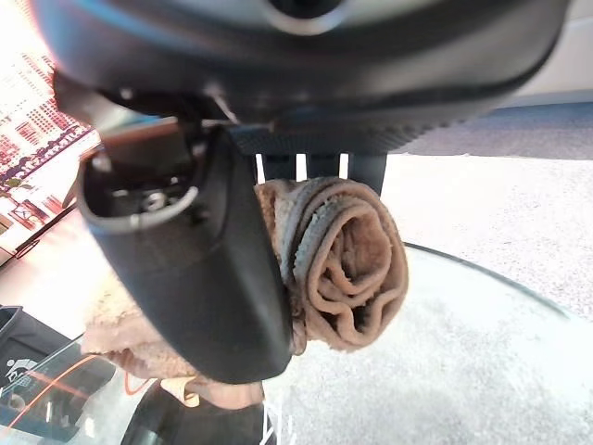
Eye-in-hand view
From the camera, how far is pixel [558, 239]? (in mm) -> 471 millimetres.
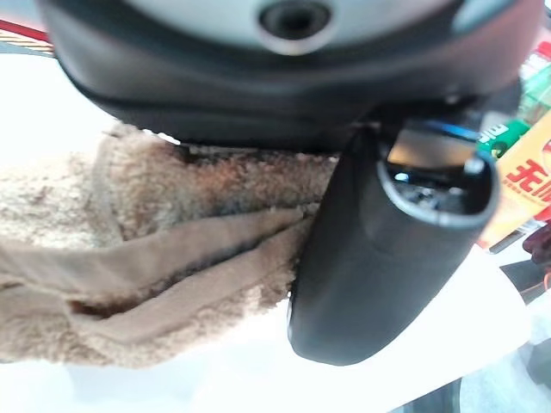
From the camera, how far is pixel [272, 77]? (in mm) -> 50 millimetres.
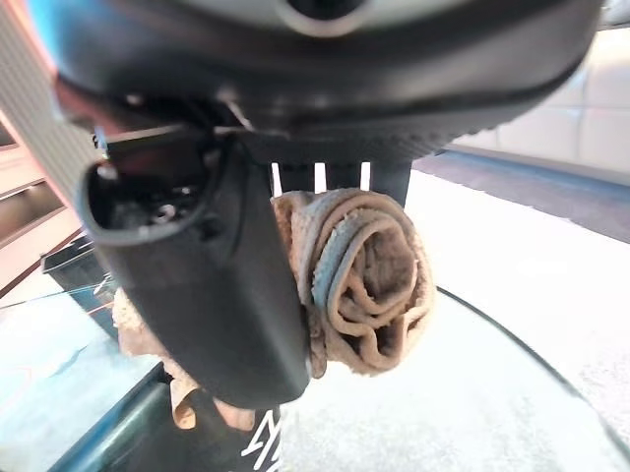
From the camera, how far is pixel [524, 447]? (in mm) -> 379 millimetres.
